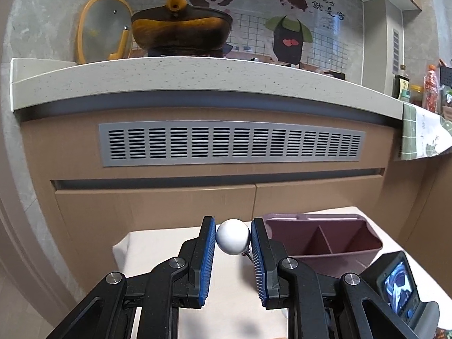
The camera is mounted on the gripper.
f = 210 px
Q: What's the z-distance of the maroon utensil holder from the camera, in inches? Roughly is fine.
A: 13
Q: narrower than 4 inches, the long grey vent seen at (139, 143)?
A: Yes
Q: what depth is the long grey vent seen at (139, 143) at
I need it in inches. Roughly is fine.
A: 13
